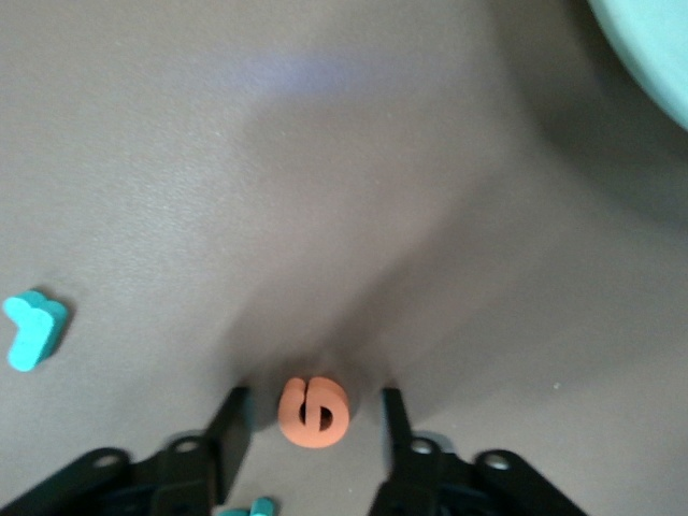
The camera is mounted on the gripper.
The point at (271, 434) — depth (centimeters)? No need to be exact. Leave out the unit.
16
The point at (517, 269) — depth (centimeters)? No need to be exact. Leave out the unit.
14
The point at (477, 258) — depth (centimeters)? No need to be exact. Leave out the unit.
14
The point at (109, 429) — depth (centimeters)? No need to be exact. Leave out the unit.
16
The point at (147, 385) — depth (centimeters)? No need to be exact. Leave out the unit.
15
